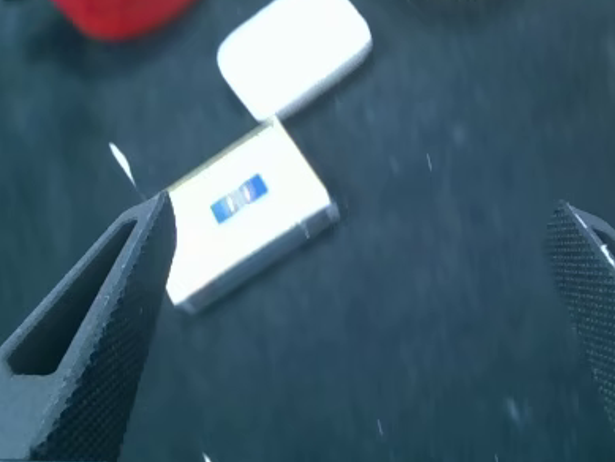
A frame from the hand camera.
[request] So which is further, the spot at pixel column 587, row 155 or the spot at pixel column 326, row 166? Answer in a sentence.
[reply] Ranking the spot at pixel column 587, row 155 and the spot at pixel column 326, row 166 by depth, the farther comes out as the spot at pixel column 326, row 166.
[request] i need the depth for the spot at pixel column 318, row 272
Measure in millimeters. Answer in a sentence.
[reply] The spot at pixel column 318, row 272 has a depth from the camera of 264 mm.
[request] What is the distance between the camera and the spot at pixel column 340, row 434 in millimeters? Answer in a sentence.
[reply] From where the picture was taken, the spot at pixel column 340, row 434 is about 227 mm away.
[request] What is the direct line distance between the spot at pixel column 486, row 8 and the spot at pixel column 326, row 166 in millimeters? Answer in a sentence.
[reply] Measured point to point, the spot at pixel column 486, row 8 and the spot at pixel column 326, row 166 are 134 mm apart.
[request] Depth estimate for the spot at pixel column 486, row 8, please. Measure in millimeters. Answer in a sentence.
[reply] The spot at pixel column 486, row 8 sits 300 mm from the camera.
[request] At what distance from the camera does the spot at pixel column 143, row 439 appear in millimeters? Answer in a sentence.
[reply] Along the camera's viewing axis, the spot at pixel column 143, row 439 is 258 mm out.
